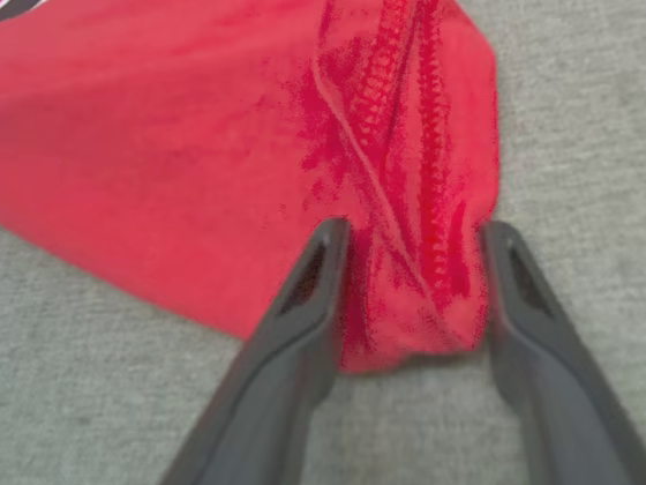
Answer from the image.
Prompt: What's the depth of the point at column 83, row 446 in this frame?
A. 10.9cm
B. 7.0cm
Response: A. 10.9cm

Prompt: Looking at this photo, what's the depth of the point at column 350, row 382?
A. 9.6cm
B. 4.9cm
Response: A. 9.6cm

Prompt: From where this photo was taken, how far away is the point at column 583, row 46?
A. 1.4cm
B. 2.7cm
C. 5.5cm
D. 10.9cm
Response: D. 10.9cm

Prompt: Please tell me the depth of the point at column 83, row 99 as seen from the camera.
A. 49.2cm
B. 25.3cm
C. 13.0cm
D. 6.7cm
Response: C. 13.0cm

